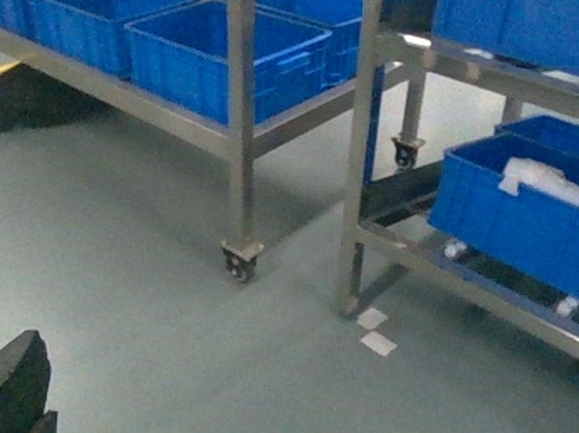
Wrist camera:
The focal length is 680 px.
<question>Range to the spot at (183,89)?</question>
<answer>approx. 1.572 m</answer>
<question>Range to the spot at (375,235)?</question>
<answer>approx. 1.377 m</answer>
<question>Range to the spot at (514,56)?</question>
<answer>approx. 1.082 m</answer>
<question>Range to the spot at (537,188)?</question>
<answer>approx. 1.235 m</answer>
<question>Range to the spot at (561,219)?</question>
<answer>approx. 1.217 m</answer>
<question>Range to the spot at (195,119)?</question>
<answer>approx. 1.533 m</answer>
